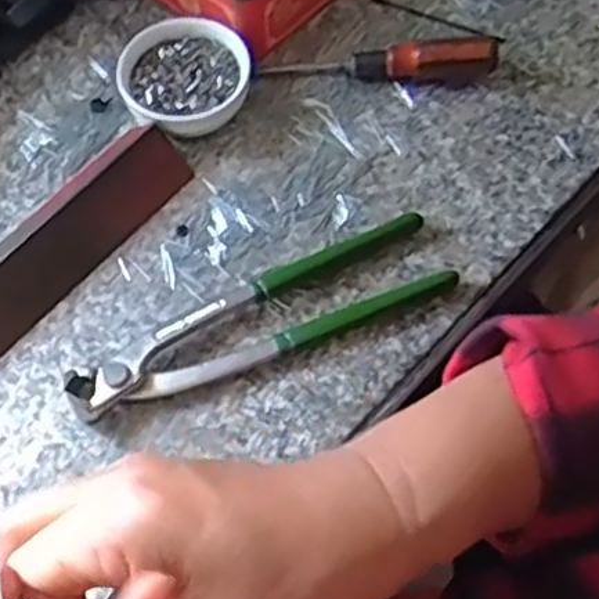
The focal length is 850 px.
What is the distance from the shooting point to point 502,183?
1.555 ft

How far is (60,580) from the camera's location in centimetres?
23.5

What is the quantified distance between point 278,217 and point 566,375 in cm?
20.6

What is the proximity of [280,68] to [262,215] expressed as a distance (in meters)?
0.103

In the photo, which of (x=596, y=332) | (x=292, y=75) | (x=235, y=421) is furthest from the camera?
(x=292, y=75)

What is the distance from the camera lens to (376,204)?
466mm

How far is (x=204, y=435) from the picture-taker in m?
0.405

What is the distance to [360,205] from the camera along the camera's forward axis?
46.7 centimetres

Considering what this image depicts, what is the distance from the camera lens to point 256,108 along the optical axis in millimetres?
498

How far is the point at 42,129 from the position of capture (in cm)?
49.1

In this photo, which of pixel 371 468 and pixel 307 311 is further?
pixel 307 311

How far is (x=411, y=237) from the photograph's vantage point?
1.499 feet

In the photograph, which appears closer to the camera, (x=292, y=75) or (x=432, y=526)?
(x=432, y=526)

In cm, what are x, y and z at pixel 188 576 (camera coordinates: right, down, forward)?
(-3.1, 7.6, 23.2)

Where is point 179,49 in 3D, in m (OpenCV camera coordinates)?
(-0.070, -0.145, 0.494)

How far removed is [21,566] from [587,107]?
40.1 cm

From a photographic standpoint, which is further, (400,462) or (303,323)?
(303,323)

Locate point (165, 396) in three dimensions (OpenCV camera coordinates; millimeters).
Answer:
(-65, 47, 408)

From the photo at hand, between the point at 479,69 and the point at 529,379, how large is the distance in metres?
0.260

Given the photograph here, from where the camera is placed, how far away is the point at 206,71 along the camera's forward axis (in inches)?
19.18

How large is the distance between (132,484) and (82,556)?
0.024m

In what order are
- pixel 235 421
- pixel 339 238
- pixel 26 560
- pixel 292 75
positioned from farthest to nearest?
pixel 292 75
pixel 339 238
pixel 235 421
pixel 26 560

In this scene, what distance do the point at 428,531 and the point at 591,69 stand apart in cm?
34.8
